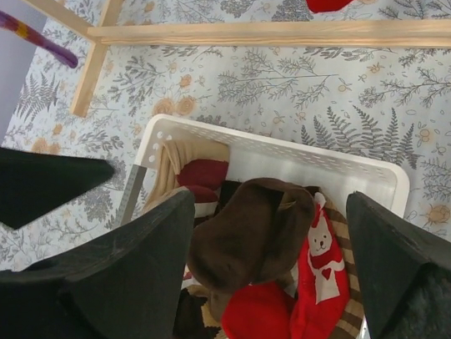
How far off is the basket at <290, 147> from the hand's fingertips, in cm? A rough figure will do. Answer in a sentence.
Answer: The gap from the gripper tips to the basket at <290, 147> is around 19 centimeters.
